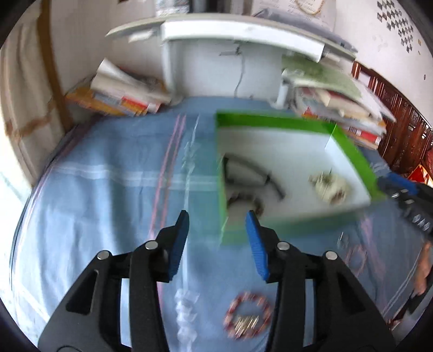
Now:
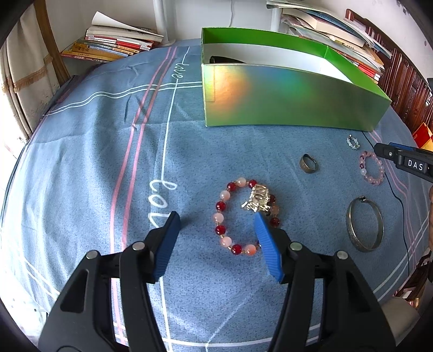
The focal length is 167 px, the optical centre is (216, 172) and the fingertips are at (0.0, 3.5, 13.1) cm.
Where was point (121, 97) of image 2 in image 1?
[132, 186]
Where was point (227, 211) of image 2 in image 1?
[235, 312]
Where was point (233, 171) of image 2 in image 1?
[240, 288]
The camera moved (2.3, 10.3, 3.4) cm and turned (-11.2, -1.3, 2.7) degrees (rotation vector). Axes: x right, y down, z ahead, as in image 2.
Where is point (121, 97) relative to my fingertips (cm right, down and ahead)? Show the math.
In image 1: (132, 186)
Lens distortion: too large to triangulate
Depth by eye ≈ 22.4 cm
Right of the camera ≈ -15.8 cm
Down from the camera ≈ -12.3 cm
From the fingertips = (right, down, depth) - fingertips = (-15.8, -12.3, 22.4) - (0.0, 3.5, 13.1) = (-15.8, -15.8, 9.3) cm
Between the fingers? no
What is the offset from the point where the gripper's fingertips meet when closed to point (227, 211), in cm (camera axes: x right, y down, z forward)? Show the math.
In image 1: (235, 312)
Lens distortion: too large to triangulate
Depth by eye ≈ 13.1 cm
Right of the camera = (x - centre x) · depth / focal length = (227 - 216) · 13.1 / 167 = 0.9 cm
Down from the camera = (y - centre y) · depth / focal length = (211 - 172) · 13.1 / 167 = 3.1 cm
From the fingertips = (right, down, depth) - fingertips = (0.9, 3.1, 13.1) - (0.0, 3.5, 13.1) = (0.9, -0.4, 0.0) cm
Between the fingers? yes
